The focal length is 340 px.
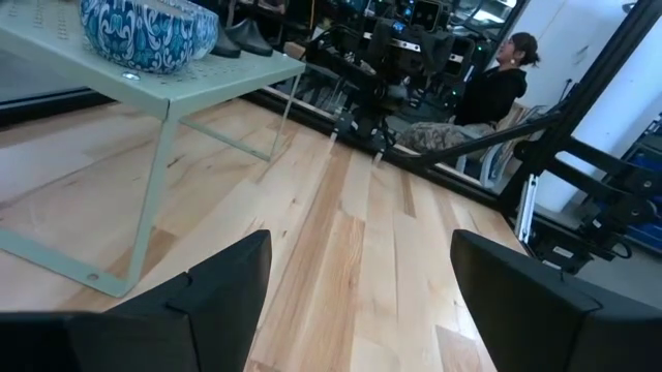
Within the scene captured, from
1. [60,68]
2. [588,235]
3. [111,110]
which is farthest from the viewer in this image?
[588,235]

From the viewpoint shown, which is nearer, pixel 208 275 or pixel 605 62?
pixel 208 275

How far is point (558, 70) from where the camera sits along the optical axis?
2.24 meters

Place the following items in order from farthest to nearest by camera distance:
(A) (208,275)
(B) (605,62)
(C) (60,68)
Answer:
1. (B) (605,62)
2. (C) (60,68)
3. (A) (208,275)

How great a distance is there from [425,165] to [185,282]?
2.411 feet

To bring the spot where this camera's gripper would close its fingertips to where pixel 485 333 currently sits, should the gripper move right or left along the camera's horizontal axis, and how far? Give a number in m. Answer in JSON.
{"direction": "right", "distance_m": 0.030}

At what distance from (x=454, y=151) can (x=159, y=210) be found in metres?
0.67

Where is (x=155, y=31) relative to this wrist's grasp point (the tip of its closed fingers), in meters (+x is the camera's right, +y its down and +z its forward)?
(-0.118, -0.115, 0.092)

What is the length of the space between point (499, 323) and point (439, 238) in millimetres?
455

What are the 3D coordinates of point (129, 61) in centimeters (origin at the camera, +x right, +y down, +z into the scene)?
(-12.4, -7.8, 20.2)

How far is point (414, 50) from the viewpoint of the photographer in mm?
535

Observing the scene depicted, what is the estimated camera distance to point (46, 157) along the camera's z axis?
0.34m

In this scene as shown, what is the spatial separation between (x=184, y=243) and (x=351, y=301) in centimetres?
16.9

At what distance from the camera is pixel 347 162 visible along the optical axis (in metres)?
0.63

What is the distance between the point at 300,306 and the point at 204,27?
0.808 feet

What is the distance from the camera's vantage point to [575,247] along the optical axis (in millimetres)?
783

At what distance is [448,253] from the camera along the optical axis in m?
0.49

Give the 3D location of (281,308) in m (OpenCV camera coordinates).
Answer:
(-0.045, 0.104, 0.292)

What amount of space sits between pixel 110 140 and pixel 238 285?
0.42 metres

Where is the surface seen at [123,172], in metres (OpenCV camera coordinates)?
(-0.230, -0.019, 0.364)

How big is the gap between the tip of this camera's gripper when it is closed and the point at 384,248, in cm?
33.5

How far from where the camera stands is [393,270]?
403 mm

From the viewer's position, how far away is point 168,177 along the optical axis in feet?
1.26

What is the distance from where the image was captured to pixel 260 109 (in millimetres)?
702

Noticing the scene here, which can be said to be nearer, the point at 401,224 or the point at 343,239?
the point at 343,239

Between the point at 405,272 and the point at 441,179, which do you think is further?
the point at 441,179

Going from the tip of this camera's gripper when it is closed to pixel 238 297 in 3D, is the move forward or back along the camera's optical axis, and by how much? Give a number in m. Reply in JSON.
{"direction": "back", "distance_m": 0.031}
